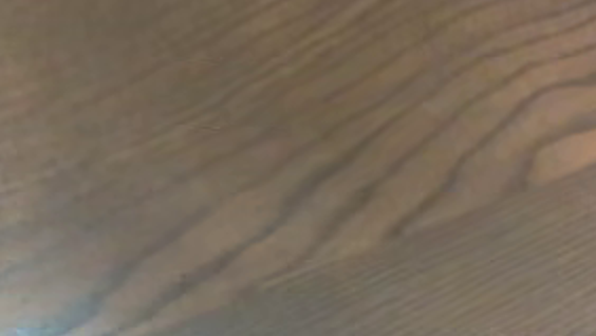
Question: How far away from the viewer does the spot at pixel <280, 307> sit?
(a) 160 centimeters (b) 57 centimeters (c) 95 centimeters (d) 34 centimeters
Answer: d

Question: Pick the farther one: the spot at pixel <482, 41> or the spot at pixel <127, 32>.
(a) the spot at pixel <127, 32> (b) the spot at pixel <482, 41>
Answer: b

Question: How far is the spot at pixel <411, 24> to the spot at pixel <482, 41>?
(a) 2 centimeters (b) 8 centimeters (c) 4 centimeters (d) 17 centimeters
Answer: c

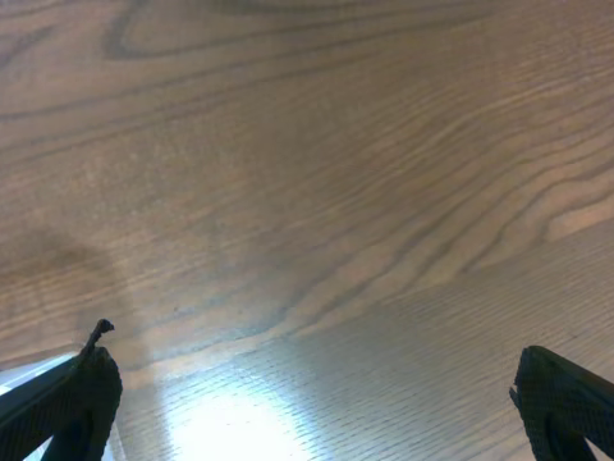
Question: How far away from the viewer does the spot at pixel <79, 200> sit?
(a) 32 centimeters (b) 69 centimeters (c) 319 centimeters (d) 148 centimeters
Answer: a

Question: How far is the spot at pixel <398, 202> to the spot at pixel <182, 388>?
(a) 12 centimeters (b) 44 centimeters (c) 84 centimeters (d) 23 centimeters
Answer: d

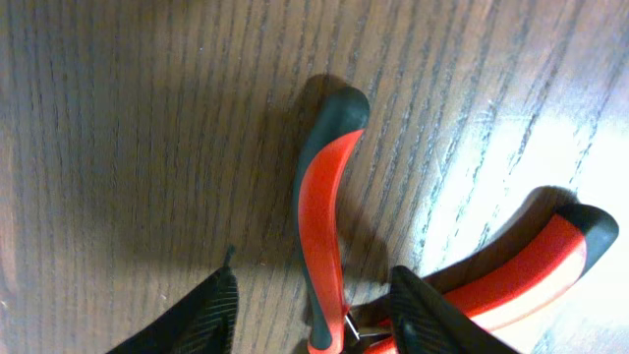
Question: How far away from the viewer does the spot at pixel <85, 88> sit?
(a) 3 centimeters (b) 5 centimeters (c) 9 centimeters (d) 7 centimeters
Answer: c

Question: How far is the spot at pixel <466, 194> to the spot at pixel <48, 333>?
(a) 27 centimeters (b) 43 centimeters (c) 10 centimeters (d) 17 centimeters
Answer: d

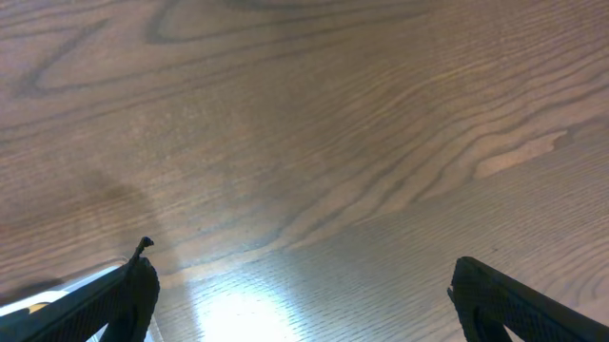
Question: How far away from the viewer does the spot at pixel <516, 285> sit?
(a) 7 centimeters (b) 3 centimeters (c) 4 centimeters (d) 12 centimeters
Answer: a

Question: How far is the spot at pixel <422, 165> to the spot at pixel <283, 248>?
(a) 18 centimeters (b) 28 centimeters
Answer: a

